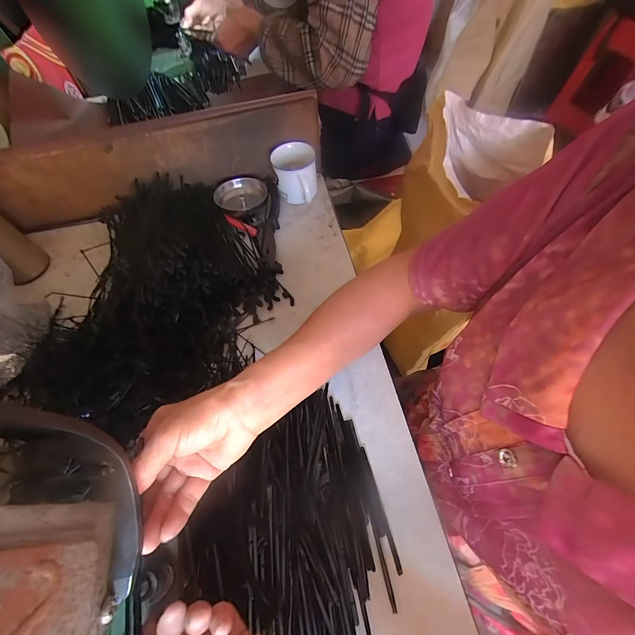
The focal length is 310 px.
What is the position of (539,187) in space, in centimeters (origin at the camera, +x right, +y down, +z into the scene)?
(15.2, -8.9, 21.2)

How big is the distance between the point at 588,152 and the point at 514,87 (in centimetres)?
262.4

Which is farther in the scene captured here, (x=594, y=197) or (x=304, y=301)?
(x=304, y=301)

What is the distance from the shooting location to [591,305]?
0.164 meters

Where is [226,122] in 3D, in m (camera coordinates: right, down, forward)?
(-0.131, -0.280, 0.445)

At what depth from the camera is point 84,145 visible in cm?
43.0

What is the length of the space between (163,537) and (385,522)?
182mm

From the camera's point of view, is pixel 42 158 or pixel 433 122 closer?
pixel 42 158

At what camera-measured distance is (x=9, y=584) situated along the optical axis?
10.5cm

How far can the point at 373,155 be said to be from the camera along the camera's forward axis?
91.0 centimetres

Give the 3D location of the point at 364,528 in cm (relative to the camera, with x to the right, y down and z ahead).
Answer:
(4.2, 18.8, 27.6)

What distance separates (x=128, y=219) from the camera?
1.501ft

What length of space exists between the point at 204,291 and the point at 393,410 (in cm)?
25.6

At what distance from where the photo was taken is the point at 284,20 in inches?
25.97

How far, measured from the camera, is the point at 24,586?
0.109 m

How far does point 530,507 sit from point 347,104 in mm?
871

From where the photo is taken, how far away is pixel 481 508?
0.247 metres

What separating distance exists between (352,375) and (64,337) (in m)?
0.352

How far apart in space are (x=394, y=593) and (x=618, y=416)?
21.9cm

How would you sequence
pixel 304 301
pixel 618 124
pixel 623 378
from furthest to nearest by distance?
pixel 304 301
pixel 618 124
pixel 623 378

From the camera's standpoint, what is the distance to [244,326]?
38.7cm

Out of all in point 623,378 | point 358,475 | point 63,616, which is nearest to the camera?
point 63,616

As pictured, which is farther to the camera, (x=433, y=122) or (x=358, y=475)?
(x=433, y=122)
